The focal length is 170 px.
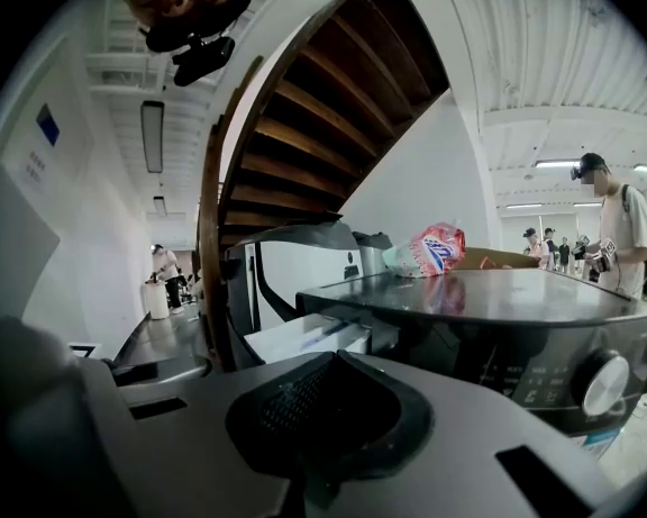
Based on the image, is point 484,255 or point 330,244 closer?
point 330,244

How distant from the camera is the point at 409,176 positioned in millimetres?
1489

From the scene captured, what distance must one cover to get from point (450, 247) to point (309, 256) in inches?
18.90

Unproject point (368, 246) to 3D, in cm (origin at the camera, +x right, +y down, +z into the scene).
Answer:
(34.2, -9.4, 125.0)

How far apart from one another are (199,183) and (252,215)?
232.8 centimetres

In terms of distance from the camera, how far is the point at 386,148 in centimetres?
157.1

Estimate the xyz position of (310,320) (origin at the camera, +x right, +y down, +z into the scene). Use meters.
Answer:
(-0.026, 0.119, 0.316)

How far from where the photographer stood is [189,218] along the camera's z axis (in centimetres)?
445.2

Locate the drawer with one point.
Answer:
(306, 338)

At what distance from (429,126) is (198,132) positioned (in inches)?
106.66

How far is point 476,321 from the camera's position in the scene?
12.2cm

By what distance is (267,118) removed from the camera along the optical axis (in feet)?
3.266

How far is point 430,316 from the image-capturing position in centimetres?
15.9

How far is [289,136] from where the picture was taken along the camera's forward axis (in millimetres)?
1134

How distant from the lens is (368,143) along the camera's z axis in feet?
4.921

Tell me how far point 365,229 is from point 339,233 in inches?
48.30

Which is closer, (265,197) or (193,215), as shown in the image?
(265,197)

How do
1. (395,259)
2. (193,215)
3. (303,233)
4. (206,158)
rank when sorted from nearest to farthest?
(395,259), (303,233), (206,158), (193,215)
